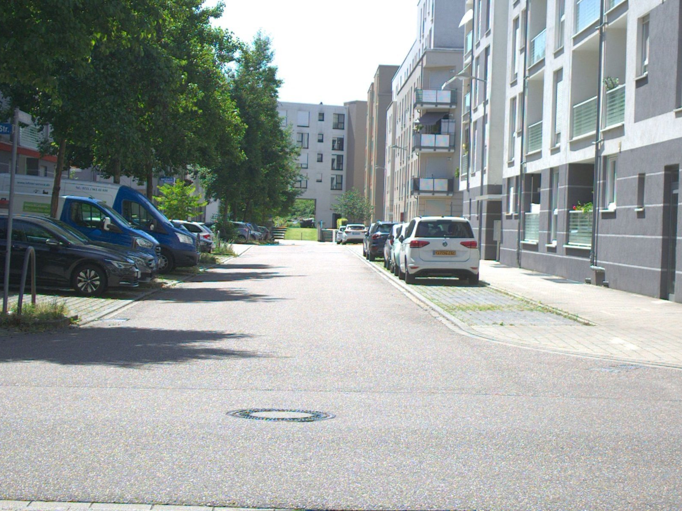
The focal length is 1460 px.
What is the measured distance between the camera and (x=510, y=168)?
58.0 meters

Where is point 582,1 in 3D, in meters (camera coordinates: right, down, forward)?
(6.70, -7.01, 40.53)

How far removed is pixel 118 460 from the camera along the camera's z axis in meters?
8.49

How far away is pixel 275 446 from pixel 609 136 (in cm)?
2822

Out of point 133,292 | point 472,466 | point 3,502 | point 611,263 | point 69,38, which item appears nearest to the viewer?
point 3,502

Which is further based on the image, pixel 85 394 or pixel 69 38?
pixel 69 38

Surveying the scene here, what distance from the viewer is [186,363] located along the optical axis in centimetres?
1475

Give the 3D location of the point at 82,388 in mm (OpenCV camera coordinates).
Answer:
(-2167, 1109, 12258)

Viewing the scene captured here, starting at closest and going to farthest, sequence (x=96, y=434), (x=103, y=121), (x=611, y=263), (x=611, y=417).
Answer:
1. (x=96, y=434)
2. (x=611, y=417)
3. (x=103, y=121)
4. (x=611, y=263)

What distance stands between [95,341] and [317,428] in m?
7.99

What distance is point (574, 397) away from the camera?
41.2 ft

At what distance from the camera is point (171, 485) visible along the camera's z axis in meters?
7.90

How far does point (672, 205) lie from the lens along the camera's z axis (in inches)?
1146

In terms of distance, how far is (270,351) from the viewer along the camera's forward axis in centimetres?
1666

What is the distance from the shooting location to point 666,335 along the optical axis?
62.3 feet

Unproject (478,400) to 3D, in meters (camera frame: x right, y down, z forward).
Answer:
(1.13, 1.18, 11.91)

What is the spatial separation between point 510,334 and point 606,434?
9090 millimetres

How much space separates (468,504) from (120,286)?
70.3ft

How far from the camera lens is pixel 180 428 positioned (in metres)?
9.68

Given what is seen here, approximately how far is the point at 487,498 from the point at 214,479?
150 cm

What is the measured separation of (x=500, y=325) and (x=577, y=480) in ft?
40.9

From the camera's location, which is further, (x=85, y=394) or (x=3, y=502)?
(x=85, y=394)

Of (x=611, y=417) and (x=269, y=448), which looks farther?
(x=611, y=417)
